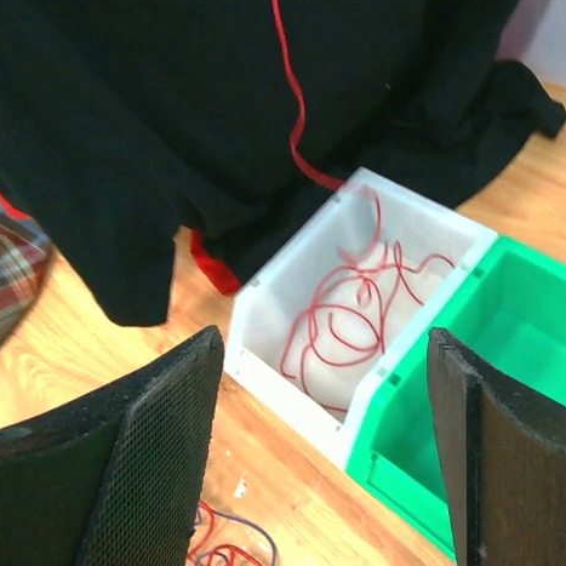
(1) In the camera image, which side of the gripper is the black garment at (110,84) on: left or right?
Solution: left
(2) Would the white bin at (432,229) be too far away for the gripper fingertips to reach if they can move at most 60 centimeters in a straight line? Answer yes or no.
Solution: no
(3) Tell me whether the white bin at (432,229) needs to go down or up in the image to reach the black garment at (110,84).
Solution: up
(4) Does the black garment at (110,84) lie closer to the camera than the white bin at (432,229), or farther from it?
Solution: closer
